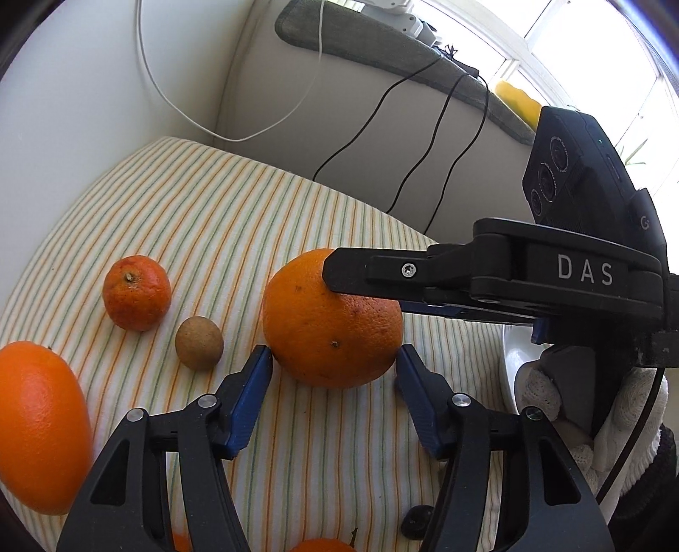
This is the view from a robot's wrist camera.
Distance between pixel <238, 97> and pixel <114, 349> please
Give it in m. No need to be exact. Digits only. 0.37
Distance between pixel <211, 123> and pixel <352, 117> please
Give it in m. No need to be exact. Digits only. 0.21
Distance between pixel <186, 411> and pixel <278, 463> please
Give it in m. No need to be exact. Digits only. 0.07
